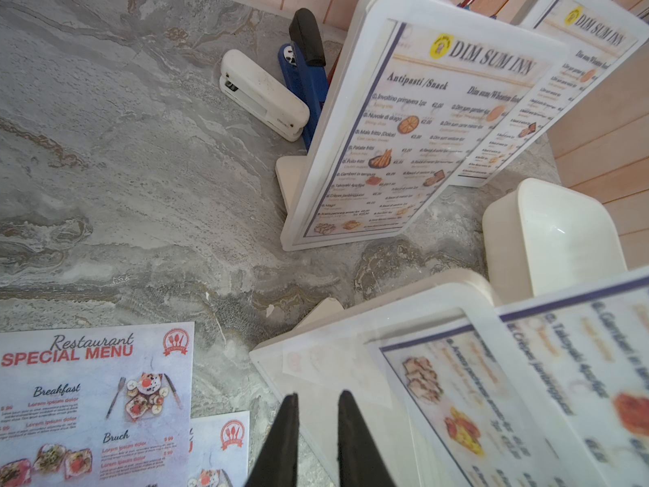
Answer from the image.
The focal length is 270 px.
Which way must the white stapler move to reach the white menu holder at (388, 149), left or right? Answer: Right
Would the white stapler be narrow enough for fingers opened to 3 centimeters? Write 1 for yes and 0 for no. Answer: 0
